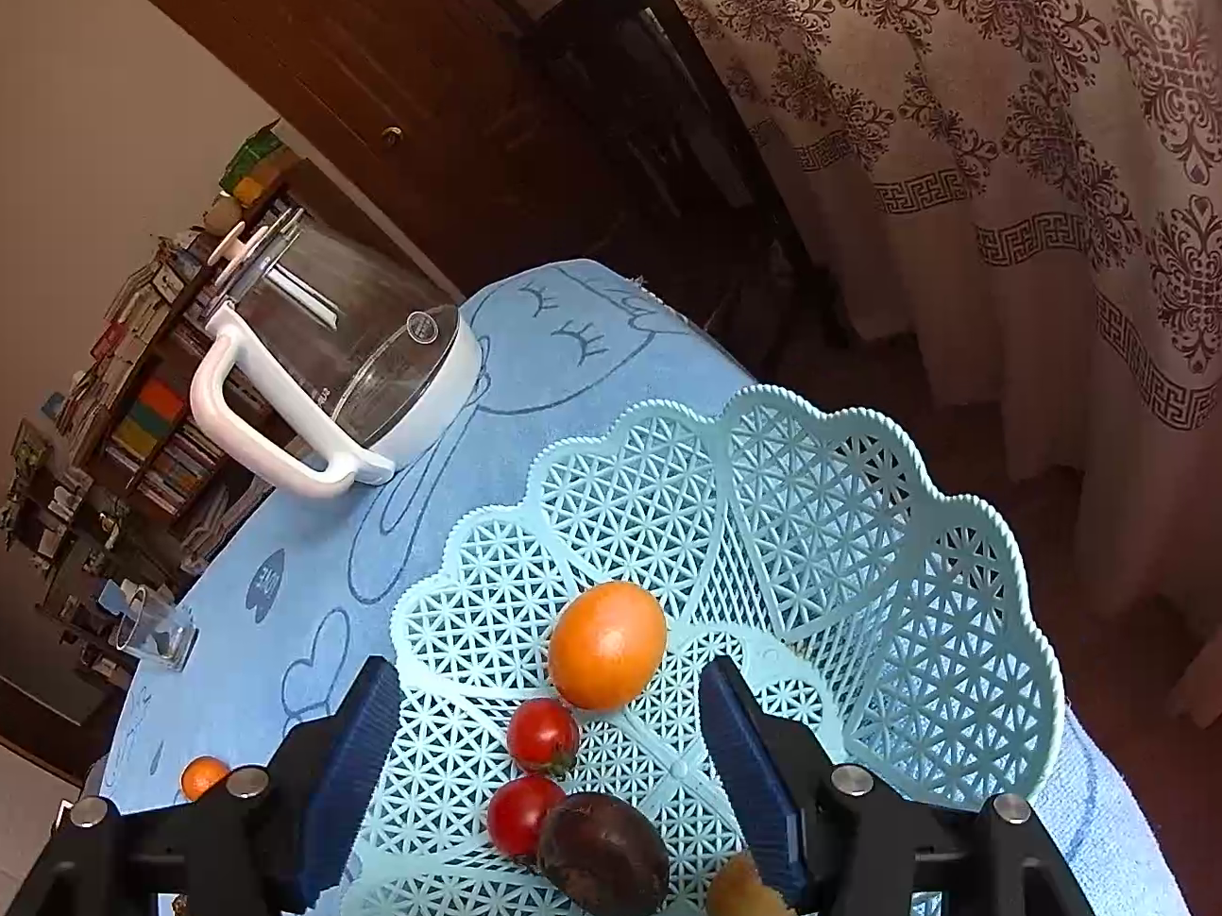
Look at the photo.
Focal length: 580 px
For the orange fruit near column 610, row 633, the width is 37 mm.
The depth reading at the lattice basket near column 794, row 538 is 169 mm.
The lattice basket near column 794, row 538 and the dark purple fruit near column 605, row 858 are 110 mm apart.
